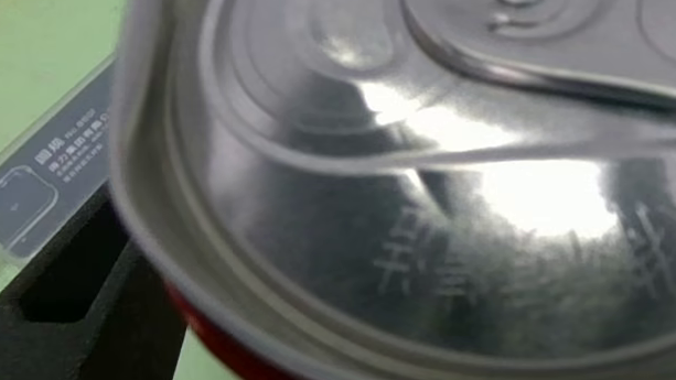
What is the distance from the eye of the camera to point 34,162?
21.5 cm

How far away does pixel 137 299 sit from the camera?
8.6cm

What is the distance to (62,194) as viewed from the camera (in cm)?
20.8

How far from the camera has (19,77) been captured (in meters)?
0.250
